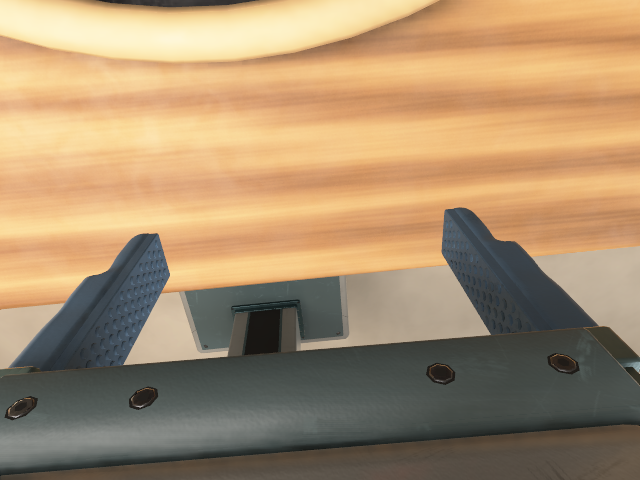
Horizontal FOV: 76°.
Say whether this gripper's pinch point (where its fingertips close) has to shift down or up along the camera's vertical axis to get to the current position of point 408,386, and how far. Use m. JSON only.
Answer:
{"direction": "down", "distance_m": 0.023}

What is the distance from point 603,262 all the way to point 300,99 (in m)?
1.414

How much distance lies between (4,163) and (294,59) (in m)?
0.291

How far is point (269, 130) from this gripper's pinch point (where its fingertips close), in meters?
0.250

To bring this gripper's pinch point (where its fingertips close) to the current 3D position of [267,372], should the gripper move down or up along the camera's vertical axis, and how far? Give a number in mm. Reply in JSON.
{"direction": "down", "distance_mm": 22}

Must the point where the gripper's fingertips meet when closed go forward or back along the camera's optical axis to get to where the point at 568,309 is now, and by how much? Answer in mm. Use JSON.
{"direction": "back", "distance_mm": 63}

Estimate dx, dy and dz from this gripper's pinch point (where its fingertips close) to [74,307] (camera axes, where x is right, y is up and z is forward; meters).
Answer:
(-0.064, -0.018, -0.047)

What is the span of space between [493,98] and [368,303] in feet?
3.568

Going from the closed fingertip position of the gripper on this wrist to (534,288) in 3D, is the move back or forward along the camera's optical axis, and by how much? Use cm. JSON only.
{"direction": "back", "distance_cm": 5.5}

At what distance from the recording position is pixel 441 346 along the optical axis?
0.075m

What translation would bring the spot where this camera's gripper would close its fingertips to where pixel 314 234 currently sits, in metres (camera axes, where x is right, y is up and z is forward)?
(0.001, 0.007, 0.281)

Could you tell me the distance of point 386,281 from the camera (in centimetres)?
137.1

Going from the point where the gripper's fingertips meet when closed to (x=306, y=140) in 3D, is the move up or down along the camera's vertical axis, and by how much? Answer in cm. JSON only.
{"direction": "up", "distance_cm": 9.7}

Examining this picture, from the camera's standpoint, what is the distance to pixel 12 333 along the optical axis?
54.87 inches

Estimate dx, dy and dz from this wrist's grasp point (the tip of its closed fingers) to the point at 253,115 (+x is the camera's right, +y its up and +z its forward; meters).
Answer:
(-0.055, 0.116, 0.216)

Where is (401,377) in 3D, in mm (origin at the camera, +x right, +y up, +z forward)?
(14, -23, 69)

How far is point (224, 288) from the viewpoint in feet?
3.426

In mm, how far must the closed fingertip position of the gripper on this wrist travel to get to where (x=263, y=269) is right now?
307

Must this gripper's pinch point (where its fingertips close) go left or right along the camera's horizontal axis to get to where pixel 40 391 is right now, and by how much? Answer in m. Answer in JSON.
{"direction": "left", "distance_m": 0.043}

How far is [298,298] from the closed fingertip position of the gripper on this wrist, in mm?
923
